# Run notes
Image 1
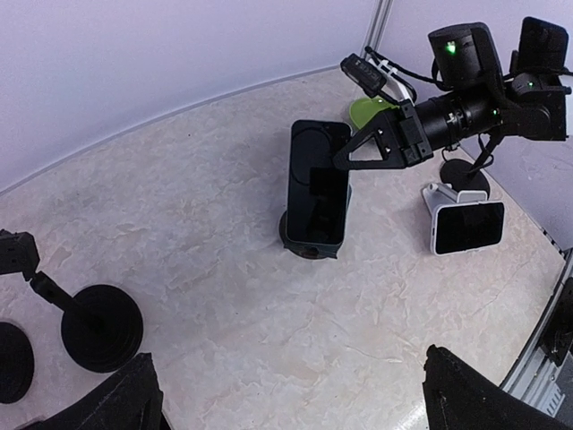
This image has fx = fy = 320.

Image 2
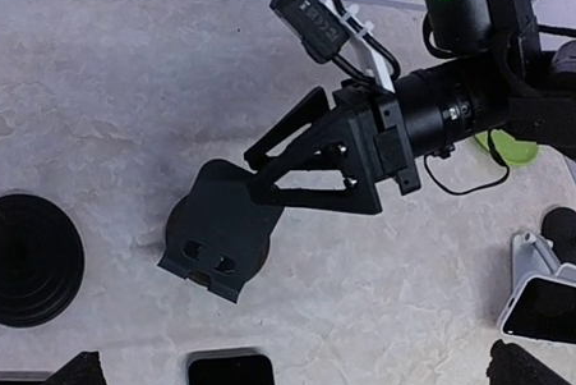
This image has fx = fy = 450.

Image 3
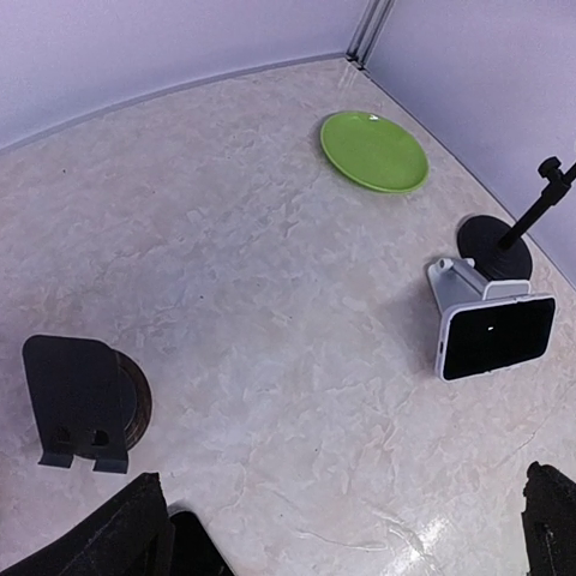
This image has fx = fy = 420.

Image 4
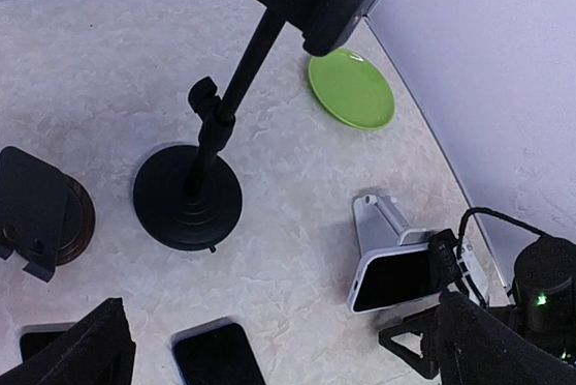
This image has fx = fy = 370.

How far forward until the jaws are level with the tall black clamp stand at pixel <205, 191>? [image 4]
23.6 centimetres
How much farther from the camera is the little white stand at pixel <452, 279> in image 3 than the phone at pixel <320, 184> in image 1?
8.5 centimetres
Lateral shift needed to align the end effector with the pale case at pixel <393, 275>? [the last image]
right by 11.9 centimetres
